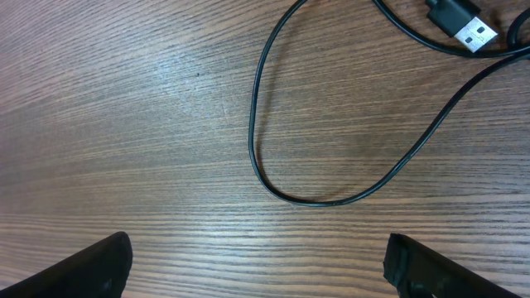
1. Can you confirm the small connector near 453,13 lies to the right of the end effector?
yes
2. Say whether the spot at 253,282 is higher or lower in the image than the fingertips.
The spot at 253,282 is lower in the image.
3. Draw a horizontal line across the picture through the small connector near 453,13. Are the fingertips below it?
Yes.
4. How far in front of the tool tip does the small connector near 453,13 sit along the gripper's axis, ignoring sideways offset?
Something like 68 millimeters.
